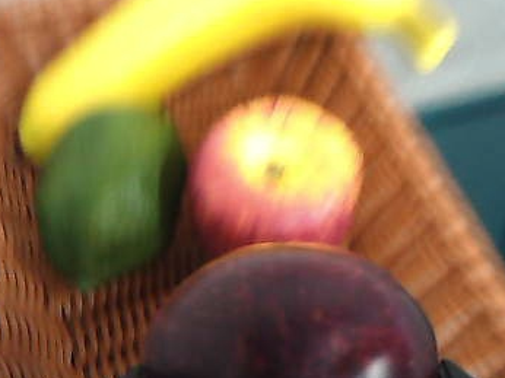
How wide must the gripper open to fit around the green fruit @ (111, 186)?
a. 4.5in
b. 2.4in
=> b. 2.4in
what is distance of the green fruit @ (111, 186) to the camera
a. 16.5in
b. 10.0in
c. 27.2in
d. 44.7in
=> b. 10.0in
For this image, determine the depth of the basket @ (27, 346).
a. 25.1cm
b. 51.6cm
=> a. 25.1cm
